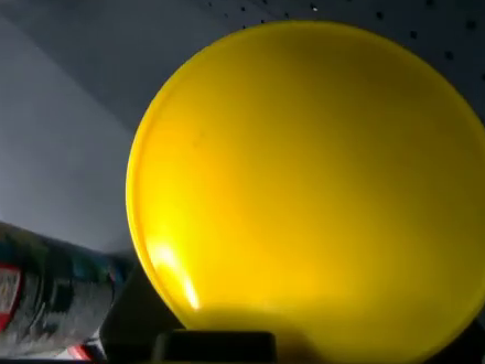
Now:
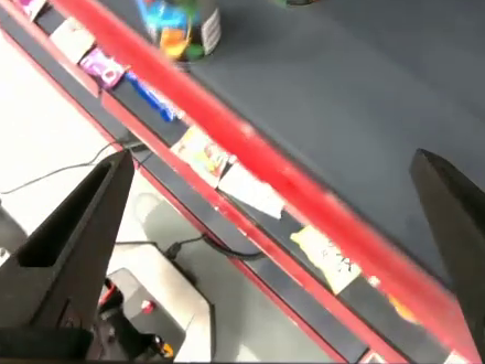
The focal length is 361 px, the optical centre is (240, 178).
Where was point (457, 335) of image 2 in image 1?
out of view
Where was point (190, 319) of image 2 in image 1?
out of view
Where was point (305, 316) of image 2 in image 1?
out of view
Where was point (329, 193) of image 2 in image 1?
out of view
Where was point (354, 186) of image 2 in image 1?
out of view
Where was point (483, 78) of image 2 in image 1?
out of view
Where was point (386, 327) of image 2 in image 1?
out of view
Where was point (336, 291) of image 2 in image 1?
out of view
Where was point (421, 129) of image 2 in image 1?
out of view
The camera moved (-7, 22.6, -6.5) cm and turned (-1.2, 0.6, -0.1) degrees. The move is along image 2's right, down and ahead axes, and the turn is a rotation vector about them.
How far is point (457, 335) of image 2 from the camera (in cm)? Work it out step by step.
Same point in image 1: out of view, so can't triangulate
Depth by eye ≈ 27.3 cm
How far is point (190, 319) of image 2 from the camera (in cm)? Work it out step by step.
Same point in image 1: out of view, so can't triangulate
Depth by eye ≈ 93.8 cm
